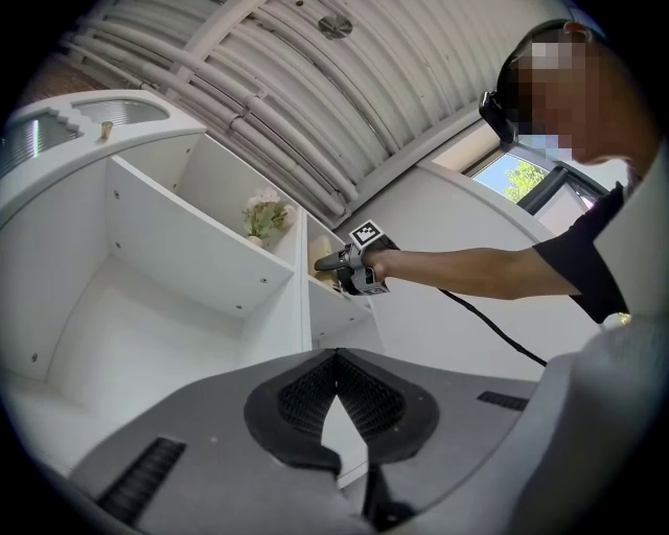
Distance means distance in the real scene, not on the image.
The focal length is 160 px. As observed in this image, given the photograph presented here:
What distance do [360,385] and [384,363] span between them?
1.9 centimetres

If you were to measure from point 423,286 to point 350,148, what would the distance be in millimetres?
1332

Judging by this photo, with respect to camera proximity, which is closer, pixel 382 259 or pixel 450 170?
pixel 382 259

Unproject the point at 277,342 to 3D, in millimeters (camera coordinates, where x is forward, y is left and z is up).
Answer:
(236, 95, -123)

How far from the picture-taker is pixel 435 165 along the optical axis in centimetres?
103.6

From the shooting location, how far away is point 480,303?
20.71 inches

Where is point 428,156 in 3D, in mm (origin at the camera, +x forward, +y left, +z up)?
(1138, -844, 1013)

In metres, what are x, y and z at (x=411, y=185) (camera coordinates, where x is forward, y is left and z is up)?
(1.156, -0.634, 0.684)

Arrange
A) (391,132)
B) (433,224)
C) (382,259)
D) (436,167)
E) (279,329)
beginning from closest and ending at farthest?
(279,329) → (382,259) → (433,224) → (436,167) → (391,132)

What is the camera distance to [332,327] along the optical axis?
49.5 centimetres

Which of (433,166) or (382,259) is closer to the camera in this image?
(382,259)

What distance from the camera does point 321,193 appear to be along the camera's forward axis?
109.3 centimetres

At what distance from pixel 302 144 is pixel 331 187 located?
1.913 feet

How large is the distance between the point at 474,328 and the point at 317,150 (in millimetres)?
1301

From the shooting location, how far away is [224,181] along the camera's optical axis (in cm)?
40.2

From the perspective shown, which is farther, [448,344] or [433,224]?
[433,224]

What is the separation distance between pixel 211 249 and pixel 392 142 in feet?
5.54

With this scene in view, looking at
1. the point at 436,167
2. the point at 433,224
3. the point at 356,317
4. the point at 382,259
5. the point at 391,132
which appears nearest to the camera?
the point at 382,259

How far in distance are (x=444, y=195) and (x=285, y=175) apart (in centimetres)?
110.8

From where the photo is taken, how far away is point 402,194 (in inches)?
46.07

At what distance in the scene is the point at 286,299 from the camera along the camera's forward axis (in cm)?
27.4

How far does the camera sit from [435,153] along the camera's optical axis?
1091mm

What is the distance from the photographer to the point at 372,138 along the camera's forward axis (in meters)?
1.20
